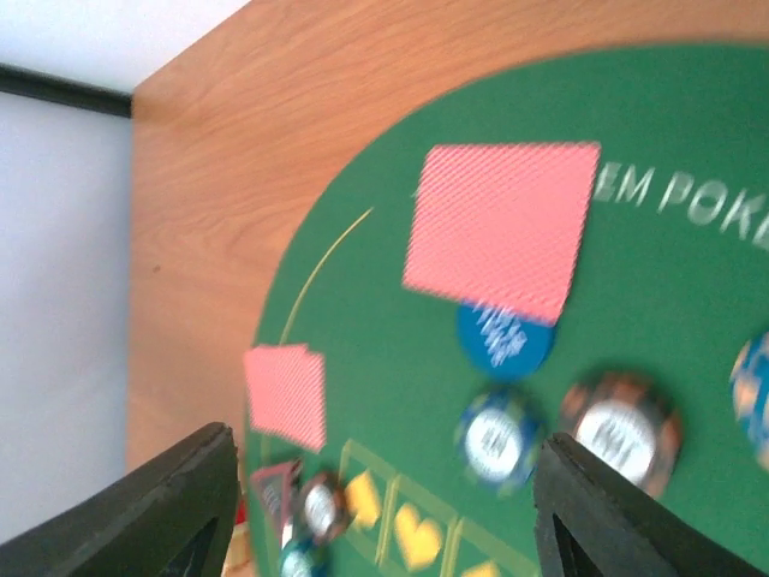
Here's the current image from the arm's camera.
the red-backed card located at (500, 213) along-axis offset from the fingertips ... 132 mm
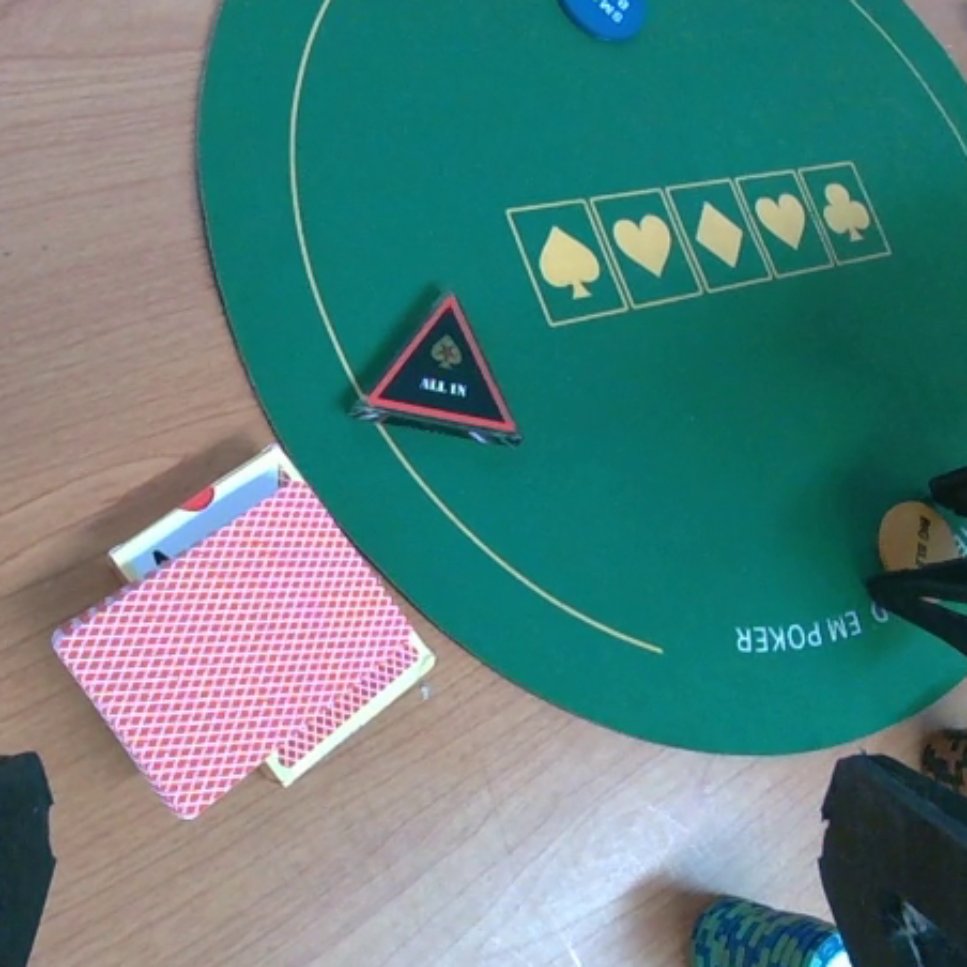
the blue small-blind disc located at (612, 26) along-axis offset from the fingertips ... 393 mm
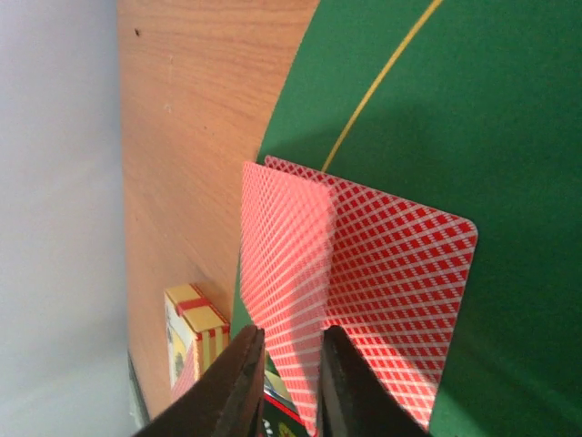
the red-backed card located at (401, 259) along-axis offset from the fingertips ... 6 mm
